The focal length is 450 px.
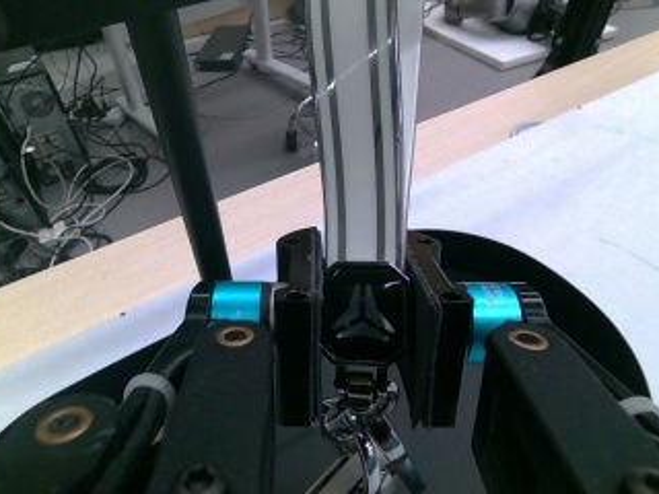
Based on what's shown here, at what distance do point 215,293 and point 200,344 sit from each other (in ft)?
0.058

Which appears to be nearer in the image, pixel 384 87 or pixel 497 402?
pixel 497 402

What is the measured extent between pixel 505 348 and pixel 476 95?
186.4 centimetres

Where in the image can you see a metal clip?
[373,441]

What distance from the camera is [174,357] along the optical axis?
71mm

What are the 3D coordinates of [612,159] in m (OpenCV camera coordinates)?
(0.211, -0.065, 0.340)

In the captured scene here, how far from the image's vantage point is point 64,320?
0.261 metres

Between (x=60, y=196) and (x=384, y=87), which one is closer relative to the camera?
(x=384, y=87)

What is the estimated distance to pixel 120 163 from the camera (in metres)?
1.468

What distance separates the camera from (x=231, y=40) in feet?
6.490

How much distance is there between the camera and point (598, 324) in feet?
0.672

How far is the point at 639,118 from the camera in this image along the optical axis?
38.2 cm

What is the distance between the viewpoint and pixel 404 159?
9.8 cm

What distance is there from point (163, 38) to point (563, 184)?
29.9cm

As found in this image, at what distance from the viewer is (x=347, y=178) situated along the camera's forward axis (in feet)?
0.322

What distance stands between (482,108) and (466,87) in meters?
1.500

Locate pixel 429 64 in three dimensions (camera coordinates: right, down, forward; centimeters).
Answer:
(43.0, -79.0, 194.5)

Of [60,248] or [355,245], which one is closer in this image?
[355,245]

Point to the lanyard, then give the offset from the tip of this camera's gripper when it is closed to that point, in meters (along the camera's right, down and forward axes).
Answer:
[367, 132], offset (0.003, -0.031, -0.017)
